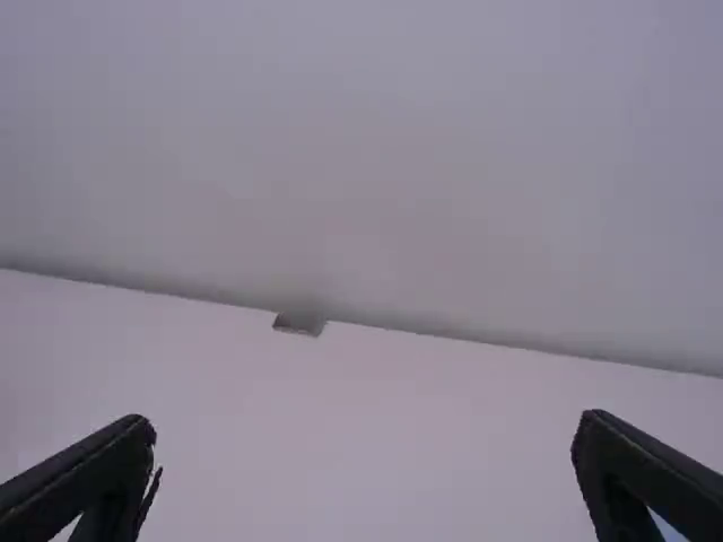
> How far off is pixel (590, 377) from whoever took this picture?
0.489 meters.
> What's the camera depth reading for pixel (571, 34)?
0.344 meters.
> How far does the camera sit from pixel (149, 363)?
0.529 meters.
